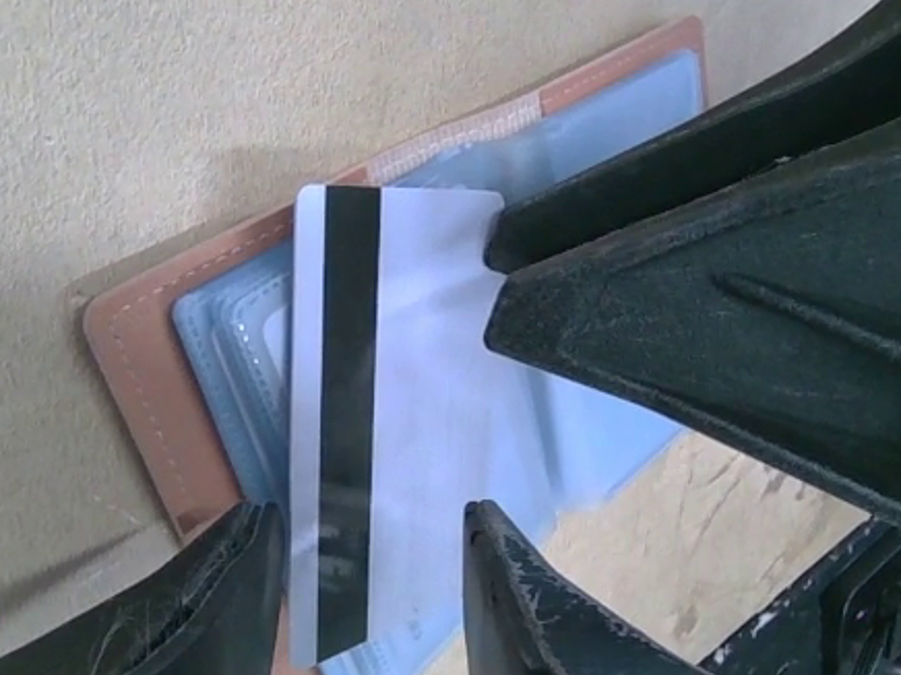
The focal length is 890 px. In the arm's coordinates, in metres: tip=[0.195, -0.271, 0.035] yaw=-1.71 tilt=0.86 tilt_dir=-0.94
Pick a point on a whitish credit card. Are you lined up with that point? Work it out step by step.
Whitish credit card: at (416, 382)
Where the gripper would land if lowered straight down: (314, 491)
Error right in the image ≈ 0.023 m
Error up in the image ≈ 0.016 m
Image right, in the arm's axes = (cos(yaw), sin(yaw)) = (cos(-1.71), sin(-1.71)) = (-0.139, -0.990)
Image up, in the arm's axes = (-sin(yaw), cos(yaw)) = (0.990, -0.139)
Move = error right × image right + error up × image up = 0.023 × (-0.139, -0.990) + 0.016 × (0.990, -0.139) = (0.013, -0.025) m
Target = tip + move = (0.195, -0.271) + (0.013, -0.025) = (0.208, -0.296) m
Length of the move = √(0.013² + (-0.025)²) = 0.028 m
Lined up (within 0.02 m)? 0.028 ≥ 0.02, so no
